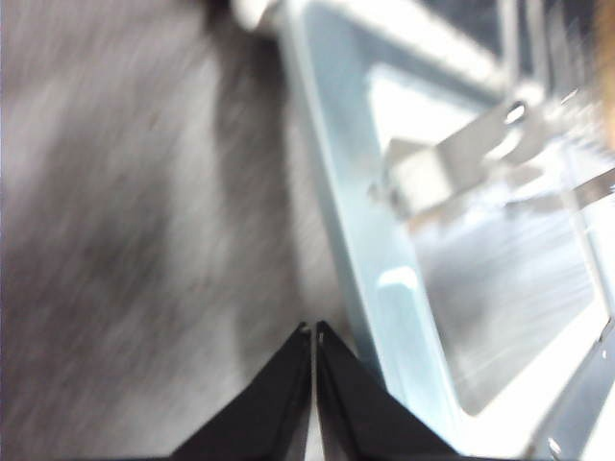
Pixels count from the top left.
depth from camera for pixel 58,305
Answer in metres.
0.106 m
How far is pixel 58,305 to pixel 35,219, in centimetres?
2.1 cm
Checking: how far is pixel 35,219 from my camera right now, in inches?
4.1 in
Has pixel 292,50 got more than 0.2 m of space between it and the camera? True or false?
false
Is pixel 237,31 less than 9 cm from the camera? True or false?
false
